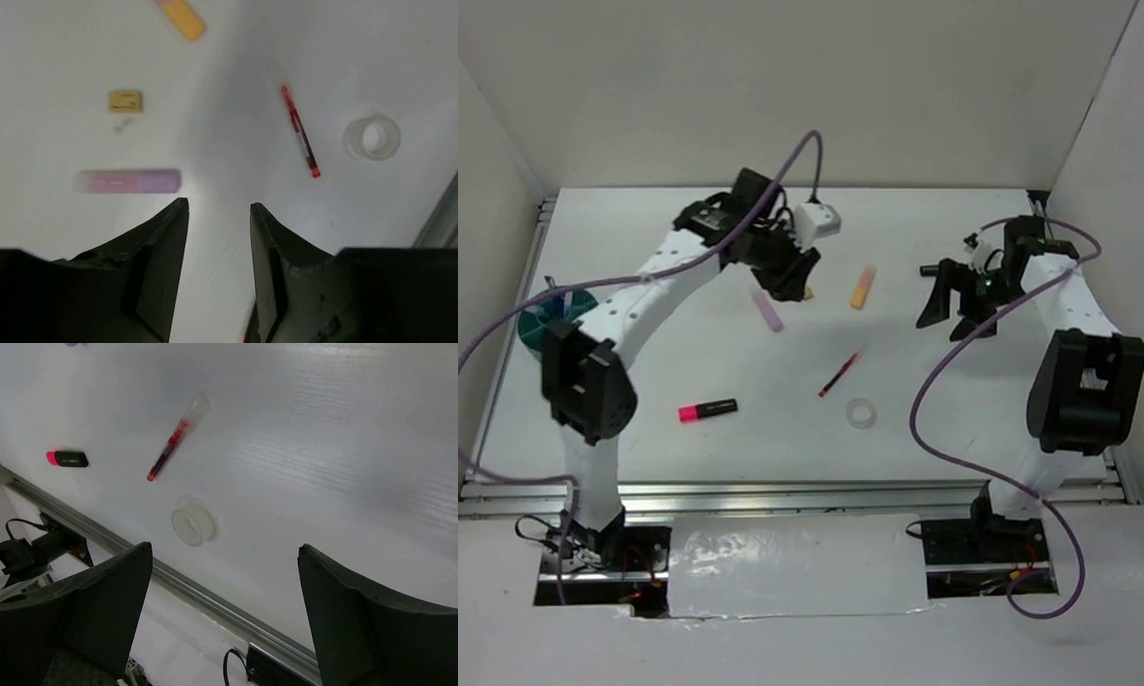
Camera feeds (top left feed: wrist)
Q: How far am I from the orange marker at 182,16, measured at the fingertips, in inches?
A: 9.3 inches
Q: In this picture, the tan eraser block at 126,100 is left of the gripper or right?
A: left
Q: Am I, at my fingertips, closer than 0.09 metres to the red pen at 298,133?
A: no
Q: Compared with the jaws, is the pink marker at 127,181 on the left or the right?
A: left
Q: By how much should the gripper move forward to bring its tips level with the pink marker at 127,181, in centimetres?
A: 11.8 centimetres
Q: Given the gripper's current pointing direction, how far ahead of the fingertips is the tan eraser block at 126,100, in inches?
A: 6.8 inches
